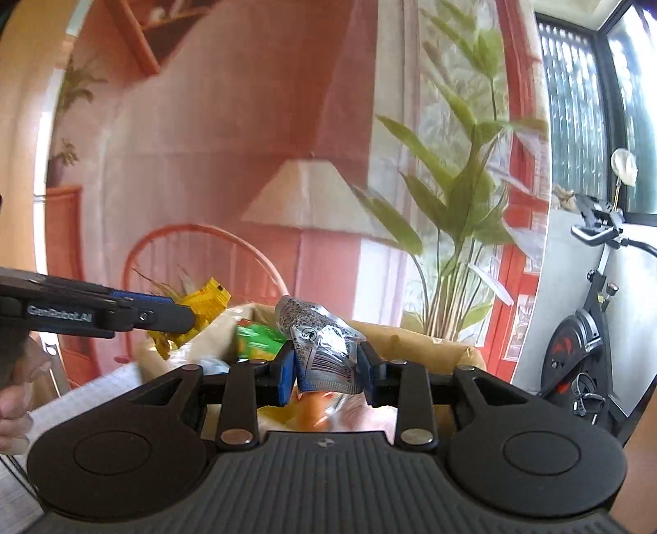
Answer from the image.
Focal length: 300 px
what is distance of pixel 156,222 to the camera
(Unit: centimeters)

I'd say 54.5 cm.

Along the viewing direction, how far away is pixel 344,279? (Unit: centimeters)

55.0 cm or so.

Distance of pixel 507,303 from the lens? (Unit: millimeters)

535 mm from the camera.

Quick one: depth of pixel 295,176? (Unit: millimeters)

Roughly 513 mm from the viewpoint.

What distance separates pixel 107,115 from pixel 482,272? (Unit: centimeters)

~87.3 cm

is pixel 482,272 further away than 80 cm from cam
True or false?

false

